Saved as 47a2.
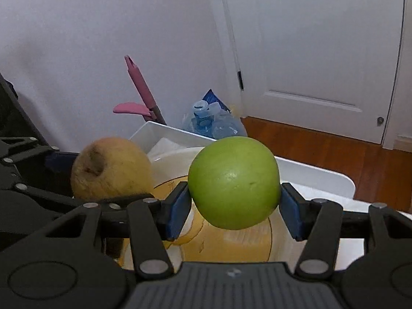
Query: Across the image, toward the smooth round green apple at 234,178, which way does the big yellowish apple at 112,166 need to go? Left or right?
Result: Right.
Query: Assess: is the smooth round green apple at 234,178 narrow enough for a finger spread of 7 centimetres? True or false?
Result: True.
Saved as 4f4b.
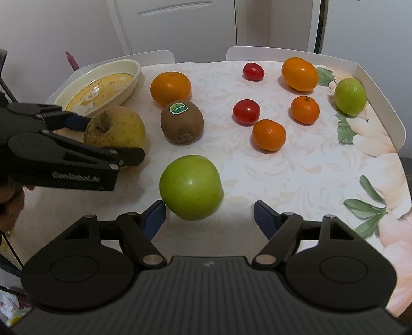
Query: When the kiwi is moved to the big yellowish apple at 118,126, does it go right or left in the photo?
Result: Left.
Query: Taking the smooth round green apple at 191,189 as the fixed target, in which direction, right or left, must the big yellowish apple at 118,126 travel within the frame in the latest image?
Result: Right.
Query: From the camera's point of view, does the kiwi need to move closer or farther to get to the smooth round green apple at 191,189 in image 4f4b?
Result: Closer.
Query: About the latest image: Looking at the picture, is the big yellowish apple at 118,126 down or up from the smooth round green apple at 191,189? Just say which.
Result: Up.
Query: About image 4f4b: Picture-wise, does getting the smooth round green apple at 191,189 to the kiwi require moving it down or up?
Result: Up.
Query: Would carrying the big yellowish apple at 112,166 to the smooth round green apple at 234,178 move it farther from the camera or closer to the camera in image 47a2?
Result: Closer.
